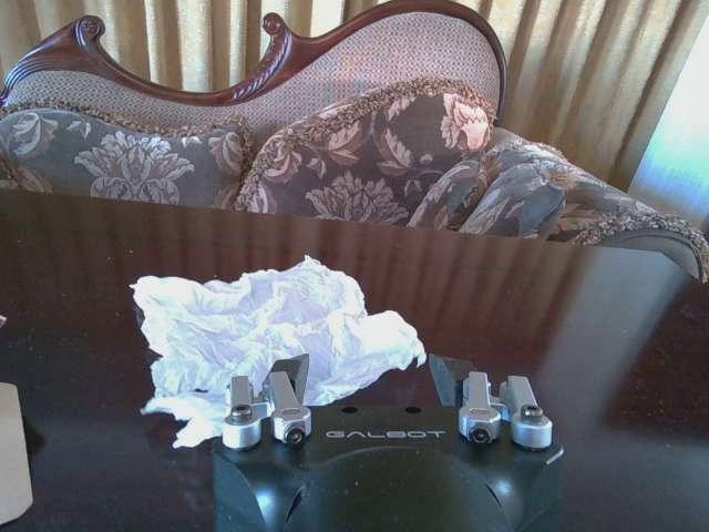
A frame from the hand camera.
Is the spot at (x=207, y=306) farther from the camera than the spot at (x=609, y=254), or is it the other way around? The spot at (x=609, y=254).
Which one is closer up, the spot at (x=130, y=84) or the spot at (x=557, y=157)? The spot at (x=557, y=157).
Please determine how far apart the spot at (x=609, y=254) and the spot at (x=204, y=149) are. Around 3.8 ft.
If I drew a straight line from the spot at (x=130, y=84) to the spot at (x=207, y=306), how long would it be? Around 4.8 ft.
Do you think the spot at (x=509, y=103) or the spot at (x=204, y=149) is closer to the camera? The spot at (x=204, y=149).
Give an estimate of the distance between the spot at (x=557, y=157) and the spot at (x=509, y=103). Around 3.3 ft.
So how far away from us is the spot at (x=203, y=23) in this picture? Around 5.9 ft.
